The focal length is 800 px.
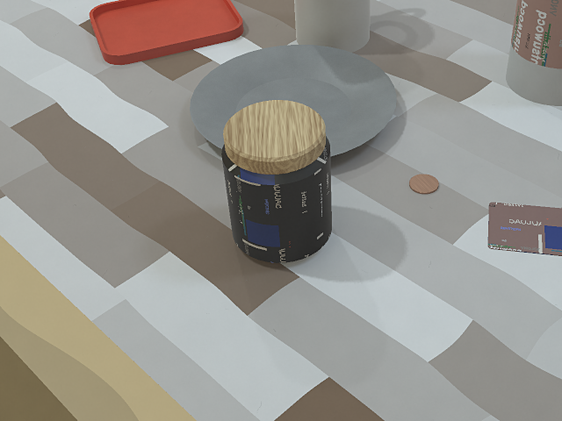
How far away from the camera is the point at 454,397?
51.7 centimetres

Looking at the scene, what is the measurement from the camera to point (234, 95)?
2.556 feet

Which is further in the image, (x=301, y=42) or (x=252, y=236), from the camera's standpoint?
(x=301, y=42)

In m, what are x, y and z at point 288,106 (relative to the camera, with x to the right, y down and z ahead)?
(0.005, -0.077, 0.590)

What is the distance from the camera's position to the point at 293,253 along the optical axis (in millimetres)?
603

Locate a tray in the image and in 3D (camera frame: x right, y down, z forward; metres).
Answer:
(162, 27), at (-0.133, -0.204, 0.894)

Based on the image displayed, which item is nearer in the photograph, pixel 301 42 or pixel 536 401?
pixel 536 401

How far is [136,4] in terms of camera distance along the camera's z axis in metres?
0.94

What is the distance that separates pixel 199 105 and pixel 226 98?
3.1 cm

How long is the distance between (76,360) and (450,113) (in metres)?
0.59

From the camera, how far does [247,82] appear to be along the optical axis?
0.79 meters

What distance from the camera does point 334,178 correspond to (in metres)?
0.69

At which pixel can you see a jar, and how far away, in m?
(277,181), 0.556 m

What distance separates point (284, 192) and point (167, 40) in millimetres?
377

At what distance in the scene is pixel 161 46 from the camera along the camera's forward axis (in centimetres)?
84.6

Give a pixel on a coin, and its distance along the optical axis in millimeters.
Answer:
(423, 183), 672 millimeters

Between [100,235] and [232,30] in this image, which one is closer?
[100,235]

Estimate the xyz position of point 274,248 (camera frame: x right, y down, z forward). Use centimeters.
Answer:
(-0.5, 2.8, 59.8)

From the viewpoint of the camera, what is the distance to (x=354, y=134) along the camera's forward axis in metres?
0.71

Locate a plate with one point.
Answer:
(306, 80)

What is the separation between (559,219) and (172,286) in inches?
12.07
